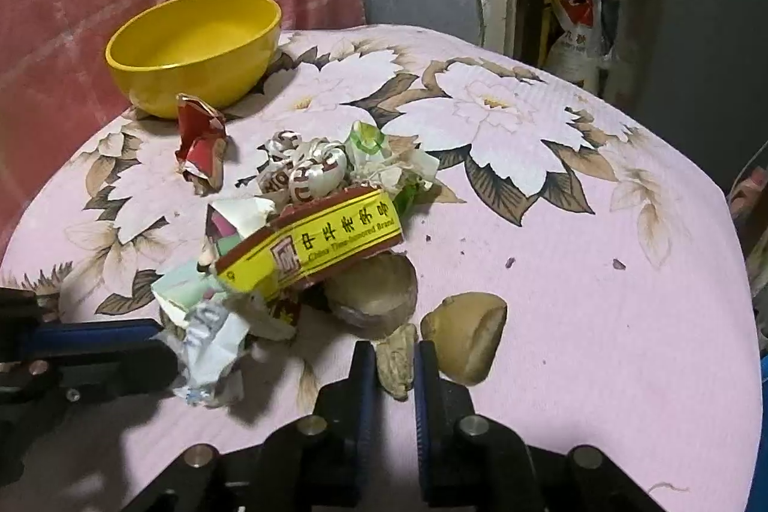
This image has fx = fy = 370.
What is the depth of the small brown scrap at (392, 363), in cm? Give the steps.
Real span ≈ 2.3 cm
Endpoints: (390, 397), (396, 330)
Span in pixels = √((396 - 390)² + (397 - 330)²) = 67 px
Depth = focal length · real span / span in pixels = 370 · 2.3 / 67 = 12.7 cm
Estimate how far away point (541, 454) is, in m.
0.071
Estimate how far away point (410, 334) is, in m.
0.125
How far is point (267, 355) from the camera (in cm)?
12.4
